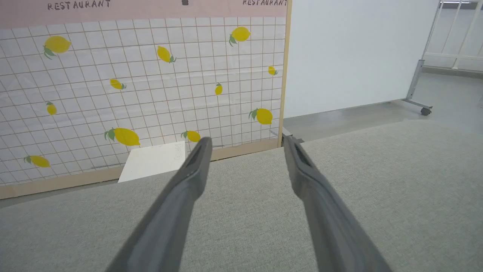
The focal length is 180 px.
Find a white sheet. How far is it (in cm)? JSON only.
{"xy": [154, 160], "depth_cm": 71.6}
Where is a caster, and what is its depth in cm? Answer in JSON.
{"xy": [426, 111], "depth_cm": 126.4}
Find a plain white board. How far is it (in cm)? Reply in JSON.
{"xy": [351, 56], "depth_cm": 109.2}
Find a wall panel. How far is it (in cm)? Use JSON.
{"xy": [132, 75], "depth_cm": 65.7}
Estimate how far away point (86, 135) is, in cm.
70.4
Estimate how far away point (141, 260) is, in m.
0.051
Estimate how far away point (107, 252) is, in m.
0.199
